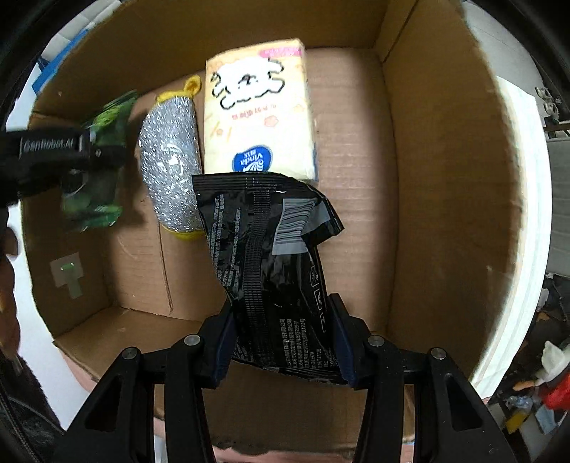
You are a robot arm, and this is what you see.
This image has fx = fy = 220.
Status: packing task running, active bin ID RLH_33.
(1) Distance of the yellow tissue pack at pixel x=257, y=110 from the lens? I need it in cm. No need to be exact.
Solution: 10 cm
(2) How far is the black snack bag at pixel x=270, y=249 from me, looking through this camera? I need it in cm. No need to be exact.
Solution: 9 cm
(3) How far into the scene is the point at x=159, y=137, counting from the camera? I need it in cm. No need to be exact.
Solution: 12 cm
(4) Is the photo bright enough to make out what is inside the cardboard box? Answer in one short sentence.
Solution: Yes, the lighting is bright enough to see the items inside the box.
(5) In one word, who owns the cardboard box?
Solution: Unknown
(6) For this photo, is the green bag at pixel x=103, y=142 or the point at x=268, y=248 closer to the camera?
Solution: the point at x=268, y=248
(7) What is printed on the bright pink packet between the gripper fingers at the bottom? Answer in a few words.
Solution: That packet is black, not pink.
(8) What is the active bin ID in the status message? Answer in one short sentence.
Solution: The active bin ID is RLH_33.
